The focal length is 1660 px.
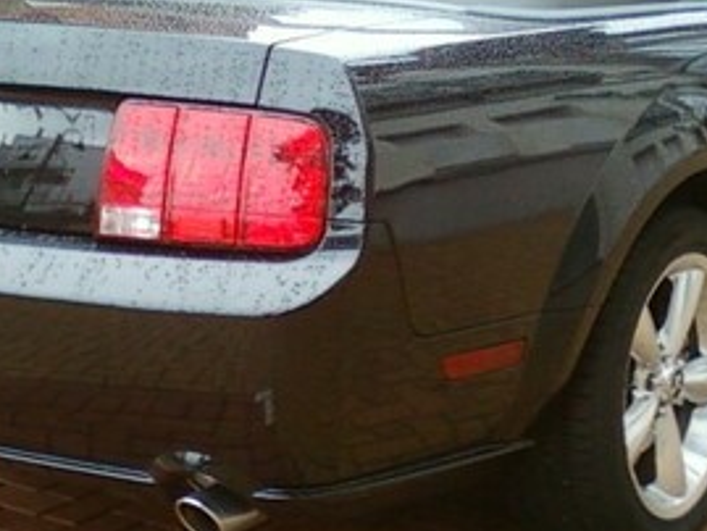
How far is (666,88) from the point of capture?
3540 mm

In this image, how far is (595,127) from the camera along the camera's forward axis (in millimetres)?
3314

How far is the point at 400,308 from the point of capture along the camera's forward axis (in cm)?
289

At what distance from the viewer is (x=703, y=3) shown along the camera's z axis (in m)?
3.91

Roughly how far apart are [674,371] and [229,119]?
1.33 m

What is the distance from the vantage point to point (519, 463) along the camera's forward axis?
11.3 feet

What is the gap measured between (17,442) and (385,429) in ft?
2.31

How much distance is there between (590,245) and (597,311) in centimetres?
15

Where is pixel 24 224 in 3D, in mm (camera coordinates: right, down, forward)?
(-601, -74, 3043)

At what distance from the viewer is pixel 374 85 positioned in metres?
2.86

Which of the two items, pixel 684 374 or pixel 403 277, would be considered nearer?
pixel 403 277

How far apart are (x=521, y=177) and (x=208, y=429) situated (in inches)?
30.1

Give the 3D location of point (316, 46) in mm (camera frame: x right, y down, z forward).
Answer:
(-64, -384, 2914)

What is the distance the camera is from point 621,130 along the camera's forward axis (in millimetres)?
3375

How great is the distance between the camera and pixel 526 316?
315cm

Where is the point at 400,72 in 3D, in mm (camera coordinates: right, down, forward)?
(83, -340, 2932)

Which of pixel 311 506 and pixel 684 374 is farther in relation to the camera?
pixel 684 374

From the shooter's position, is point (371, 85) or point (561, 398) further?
point (561, 398)

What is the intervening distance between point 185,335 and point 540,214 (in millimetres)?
753

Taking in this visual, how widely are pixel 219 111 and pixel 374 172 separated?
287mm

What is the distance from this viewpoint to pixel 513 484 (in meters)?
3.49
